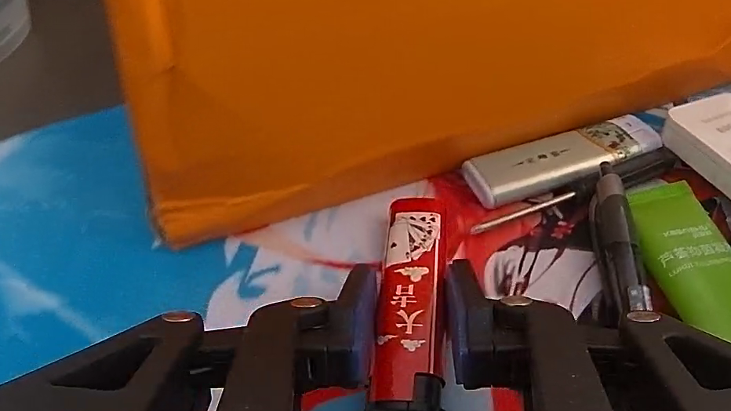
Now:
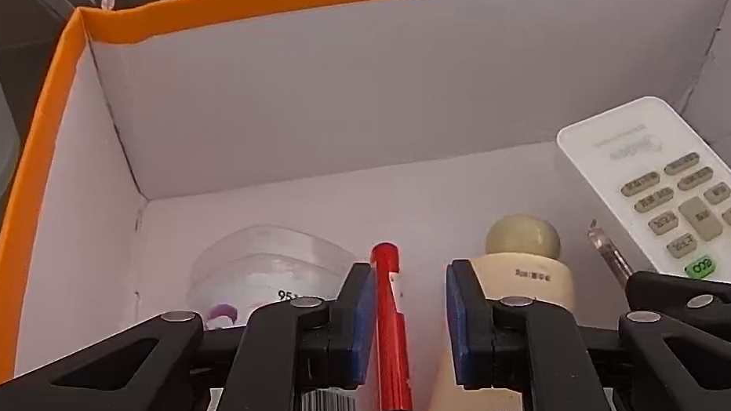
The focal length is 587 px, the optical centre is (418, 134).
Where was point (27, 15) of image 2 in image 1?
out of view
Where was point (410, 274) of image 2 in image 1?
hidden
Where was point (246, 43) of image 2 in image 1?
out of view
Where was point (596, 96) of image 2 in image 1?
out of view
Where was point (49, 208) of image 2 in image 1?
out of view
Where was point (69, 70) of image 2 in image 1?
out of view
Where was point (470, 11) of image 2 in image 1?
out of view
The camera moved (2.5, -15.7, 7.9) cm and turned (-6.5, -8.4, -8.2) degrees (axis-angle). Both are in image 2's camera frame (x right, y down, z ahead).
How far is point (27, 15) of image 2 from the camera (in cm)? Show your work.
Match in image 1: out of view, so can't triangulate
Depth ~ 32.8 cm
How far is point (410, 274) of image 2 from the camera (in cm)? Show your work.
Match in image 1: hidden, so can't triangulate
Depth ~ 23.3 cm
